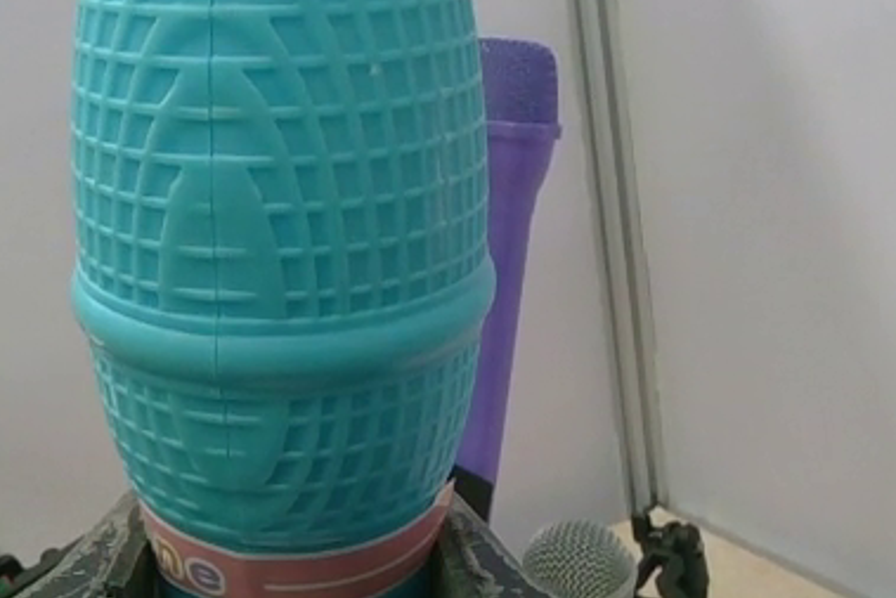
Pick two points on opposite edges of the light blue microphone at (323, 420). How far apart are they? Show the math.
Physical span ~ 3.8 cm
Endpoints: (109, 423), (463, 419)
Apparent span = sqrt((463 - 109)**2 + (423 - 419)**2) = 354 px
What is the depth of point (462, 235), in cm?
10.0
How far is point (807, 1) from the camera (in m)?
0.697
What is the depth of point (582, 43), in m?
0.886
